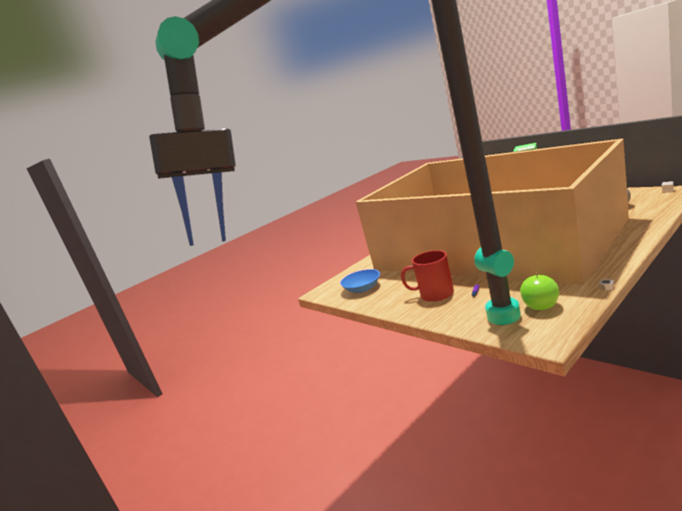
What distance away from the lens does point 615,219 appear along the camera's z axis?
1.167 metres

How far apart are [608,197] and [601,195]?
0.184 ft

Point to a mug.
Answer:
(430, 276)

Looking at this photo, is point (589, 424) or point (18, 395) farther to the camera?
point (589, 424)

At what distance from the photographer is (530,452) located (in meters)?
1.551

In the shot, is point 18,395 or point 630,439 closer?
point 18,395

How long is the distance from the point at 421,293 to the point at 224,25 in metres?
0.742

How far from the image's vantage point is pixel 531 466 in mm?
1501

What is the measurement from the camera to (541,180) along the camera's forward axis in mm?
1366

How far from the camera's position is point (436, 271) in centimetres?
109.6

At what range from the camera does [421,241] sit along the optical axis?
125.6 centimetres

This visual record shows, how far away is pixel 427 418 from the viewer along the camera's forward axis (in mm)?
1836

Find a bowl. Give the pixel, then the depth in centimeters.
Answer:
[360,280], 134.9 centimeters

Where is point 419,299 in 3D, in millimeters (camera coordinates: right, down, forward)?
(197, 110, 1156)

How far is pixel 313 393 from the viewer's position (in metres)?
2.207

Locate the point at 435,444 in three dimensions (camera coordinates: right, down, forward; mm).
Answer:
(347, 695, 1701)

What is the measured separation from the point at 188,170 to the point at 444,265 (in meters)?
0.658

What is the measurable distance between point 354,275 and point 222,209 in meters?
0.717

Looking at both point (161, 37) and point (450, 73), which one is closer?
point (161, 37)
